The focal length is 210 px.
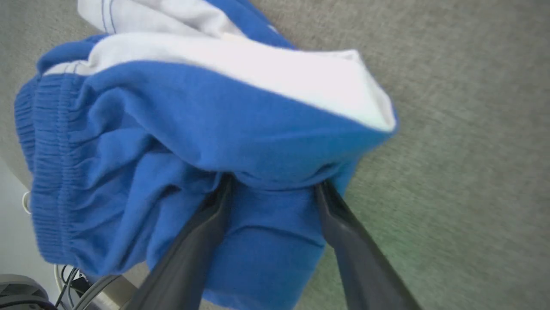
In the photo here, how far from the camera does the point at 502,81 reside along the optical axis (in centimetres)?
7.9

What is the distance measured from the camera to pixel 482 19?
0.080 meters

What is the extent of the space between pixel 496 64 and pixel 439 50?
22 millimetres

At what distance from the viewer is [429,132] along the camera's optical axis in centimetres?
8.6

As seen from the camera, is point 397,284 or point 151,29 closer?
point 397,284

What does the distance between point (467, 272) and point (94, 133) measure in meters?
0.174

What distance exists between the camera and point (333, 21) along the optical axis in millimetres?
94

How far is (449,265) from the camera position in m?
0.087

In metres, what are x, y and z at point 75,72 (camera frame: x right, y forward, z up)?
(-0.089, 0.091, 0.037)

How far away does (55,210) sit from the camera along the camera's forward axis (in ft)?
0.297

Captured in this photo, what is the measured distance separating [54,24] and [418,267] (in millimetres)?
265

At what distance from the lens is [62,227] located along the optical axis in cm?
9.1

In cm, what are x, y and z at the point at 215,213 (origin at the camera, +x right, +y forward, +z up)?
(-2.3, 8.3, -2.3)

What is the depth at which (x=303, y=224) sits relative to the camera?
0.327ft

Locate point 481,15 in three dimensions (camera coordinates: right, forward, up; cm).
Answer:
(8.5, 8.0, 5.7)

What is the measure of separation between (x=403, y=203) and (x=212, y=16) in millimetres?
118

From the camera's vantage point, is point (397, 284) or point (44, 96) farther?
point (44, 96)

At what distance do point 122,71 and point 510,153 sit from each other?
16.0 centimetres

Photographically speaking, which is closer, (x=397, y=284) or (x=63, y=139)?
(x=397, y=284)

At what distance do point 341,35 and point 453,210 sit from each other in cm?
8.9

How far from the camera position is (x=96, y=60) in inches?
3.62
